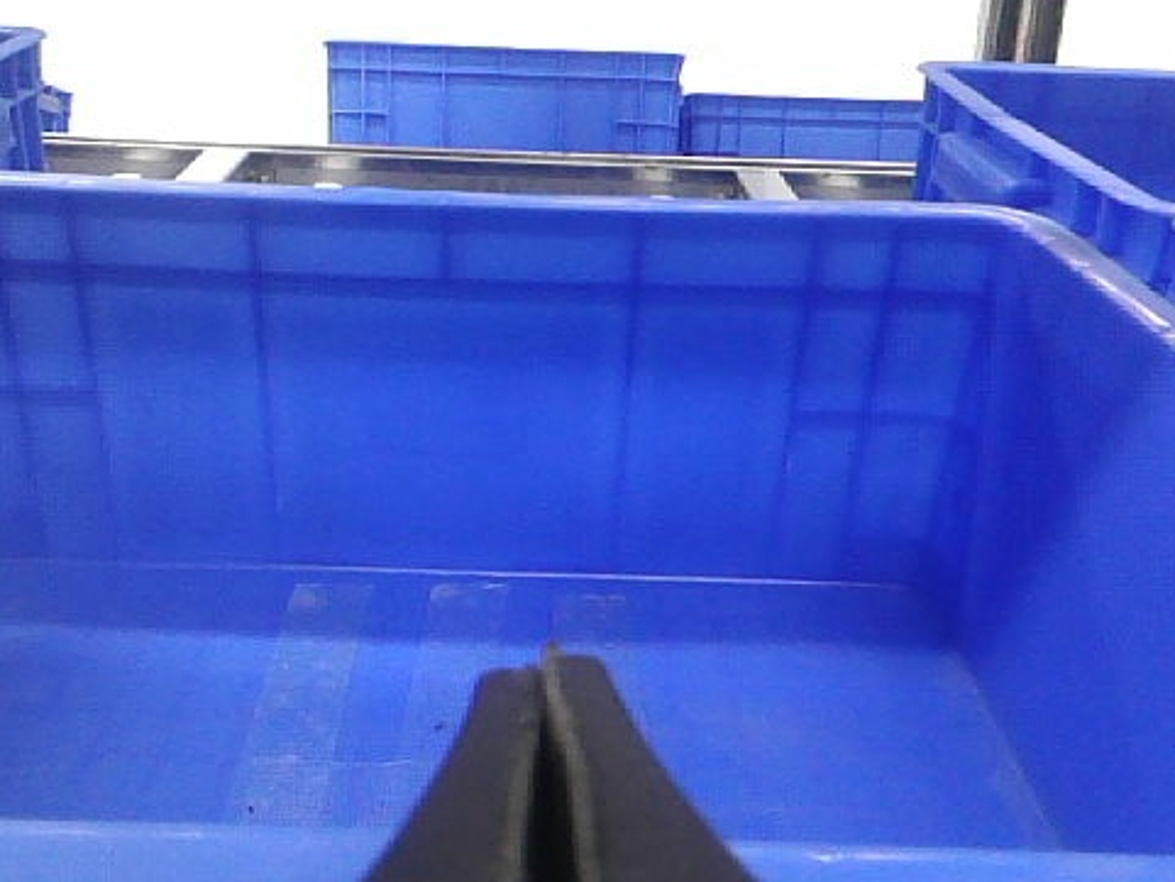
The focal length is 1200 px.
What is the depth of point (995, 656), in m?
0.438
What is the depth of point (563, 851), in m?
0.090
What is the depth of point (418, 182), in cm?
111.4
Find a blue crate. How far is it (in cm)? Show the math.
Position in the image: (394, 94)
Opposite edges: (331, 92), (680, 105)
Span in pixels = sqrt((680 - 331)^2 + (105 - 92)^2) = 349 px
Real span ≈ 43.2 cm
Depth = focal length * real span / span in pixels = 1200 * 43.2 / 349 = 148.5 cm
